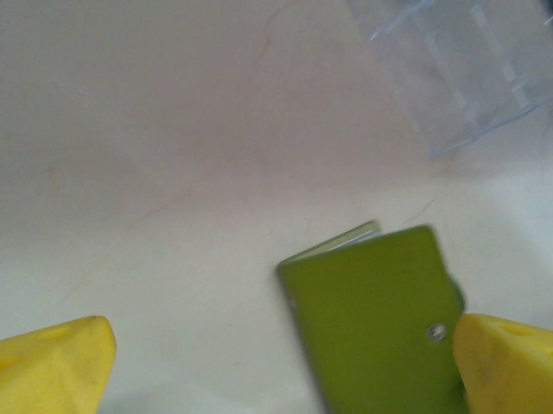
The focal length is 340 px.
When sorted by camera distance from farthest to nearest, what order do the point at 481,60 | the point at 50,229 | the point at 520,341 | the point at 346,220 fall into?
the point at 481,60 > the point at 346,220 > the point at 50,229 > the point at 520,341

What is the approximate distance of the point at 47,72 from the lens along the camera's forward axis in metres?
0.16

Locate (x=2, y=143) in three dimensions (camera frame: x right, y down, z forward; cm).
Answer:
(-12.3, -2.8, 15.1)

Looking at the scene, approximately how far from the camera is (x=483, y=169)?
0.888 ft

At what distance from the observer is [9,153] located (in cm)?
15.1

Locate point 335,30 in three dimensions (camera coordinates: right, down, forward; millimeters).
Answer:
(41, -123, 236)

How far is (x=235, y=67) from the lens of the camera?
0.661ft

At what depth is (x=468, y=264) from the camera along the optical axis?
0.25 m

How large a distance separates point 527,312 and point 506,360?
0.24 metres

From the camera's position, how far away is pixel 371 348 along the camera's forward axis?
6.77 inches

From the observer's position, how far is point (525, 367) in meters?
0.07

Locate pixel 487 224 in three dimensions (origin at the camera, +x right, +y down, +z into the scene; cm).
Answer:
(16.4, 1.4, 26.2)

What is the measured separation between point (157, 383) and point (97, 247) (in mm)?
70

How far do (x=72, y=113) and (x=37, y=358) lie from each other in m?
0.13

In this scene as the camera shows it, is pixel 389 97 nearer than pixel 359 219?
No

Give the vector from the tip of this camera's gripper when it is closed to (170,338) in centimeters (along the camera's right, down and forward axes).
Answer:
(-5.3, 2.9, 7.0)

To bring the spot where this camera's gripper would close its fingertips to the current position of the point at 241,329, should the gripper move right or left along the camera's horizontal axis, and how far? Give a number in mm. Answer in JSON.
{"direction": "left", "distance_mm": 20}

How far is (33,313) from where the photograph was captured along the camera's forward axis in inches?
5.71

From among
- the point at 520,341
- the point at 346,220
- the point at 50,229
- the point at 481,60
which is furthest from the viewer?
the point at 481,60

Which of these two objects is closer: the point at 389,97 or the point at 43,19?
the point at 43,19

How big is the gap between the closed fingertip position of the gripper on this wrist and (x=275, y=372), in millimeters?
103

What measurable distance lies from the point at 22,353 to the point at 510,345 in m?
0.10

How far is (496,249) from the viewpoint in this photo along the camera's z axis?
26.1 centimetres

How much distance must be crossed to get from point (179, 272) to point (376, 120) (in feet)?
0.54

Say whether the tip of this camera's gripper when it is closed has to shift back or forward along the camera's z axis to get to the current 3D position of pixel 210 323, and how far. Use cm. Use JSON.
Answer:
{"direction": "forward", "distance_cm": 7.9}

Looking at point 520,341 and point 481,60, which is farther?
point 481,60
